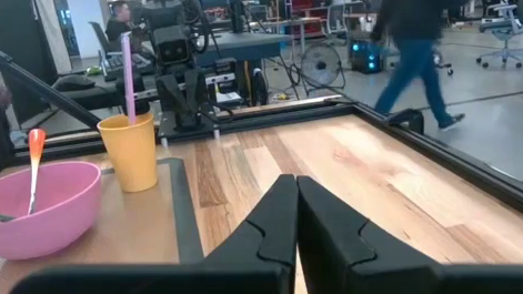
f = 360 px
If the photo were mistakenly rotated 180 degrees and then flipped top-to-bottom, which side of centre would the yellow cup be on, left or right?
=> right
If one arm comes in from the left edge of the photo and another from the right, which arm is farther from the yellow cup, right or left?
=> right
